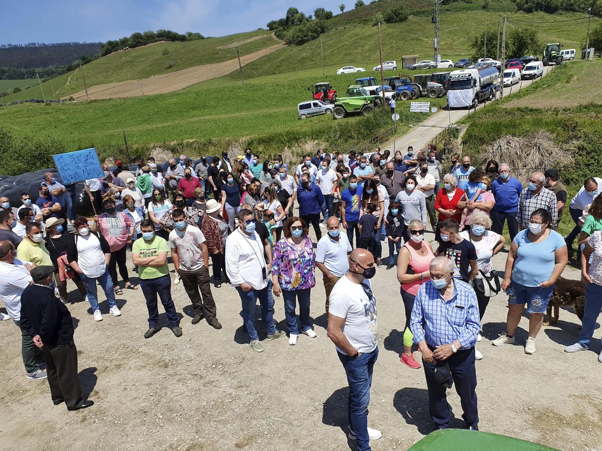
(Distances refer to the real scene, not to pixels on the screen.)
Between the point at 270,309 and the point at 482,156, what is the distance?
11950 millimetres

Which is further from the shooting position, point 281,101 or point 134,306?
point 281,101

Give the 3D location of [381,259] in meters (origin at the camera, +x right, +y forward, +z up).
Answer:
(1.70, 8.85, -0.72)

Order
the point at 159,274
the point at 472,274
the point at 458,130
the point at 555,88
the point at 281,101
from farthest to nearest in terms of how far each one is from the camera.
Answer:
the point at 281,101
the point at 555,88
the point at 458,130
the point at 159,274
the point at 472,274

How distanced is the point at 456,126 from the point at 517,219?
45.8ft

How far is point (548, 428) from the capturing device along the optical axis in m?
4.10

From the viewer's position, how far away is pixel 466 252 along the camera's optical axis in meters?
5.06

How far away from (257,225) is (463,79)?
2525 cm

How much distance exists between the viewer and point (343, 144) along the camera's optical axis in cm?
2294

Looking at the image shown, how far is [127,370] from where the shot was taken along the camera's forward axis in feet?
18.7

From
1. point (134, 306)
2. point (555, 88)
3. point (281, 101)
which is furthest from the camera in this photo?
point (281, 101)

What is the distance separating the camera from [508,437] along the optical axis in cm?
269

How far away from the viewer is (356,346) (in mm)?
3776

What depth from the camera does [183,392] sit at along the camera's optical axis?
5.12 metres

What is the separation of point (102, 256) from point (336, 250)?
3949mm

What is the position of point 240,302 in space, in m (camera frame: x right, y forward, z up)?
(-1.09, 7.57, -1.38)

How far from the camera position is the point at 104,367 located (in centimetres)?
581

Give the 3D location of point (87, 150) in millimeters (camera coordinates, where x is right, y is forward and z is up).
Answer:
(-6026, 11867, 2113)

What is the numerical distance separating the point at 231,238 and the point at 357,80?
108 feet

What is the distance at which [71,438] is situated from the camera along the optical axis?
4524mm

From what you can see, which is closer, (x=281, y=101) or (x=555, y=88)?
(x=555, y=88)

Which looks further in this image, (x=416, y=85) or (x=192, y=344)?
(x=416, y=85)

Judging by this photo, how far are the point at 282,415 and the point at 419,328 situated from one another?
1.86 meters
